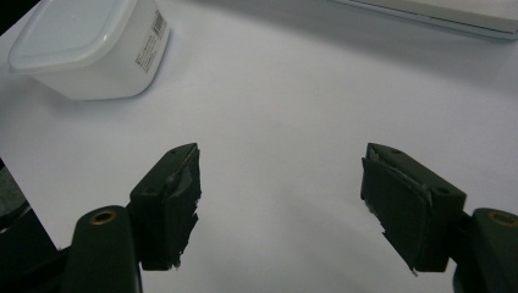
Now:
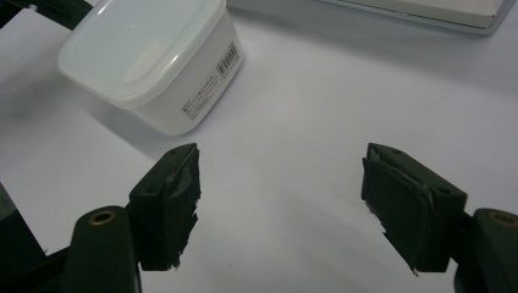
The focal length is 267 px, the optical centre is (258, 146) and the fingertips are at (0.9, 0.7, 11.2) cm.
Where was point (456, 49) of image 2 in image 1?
[478, 54]
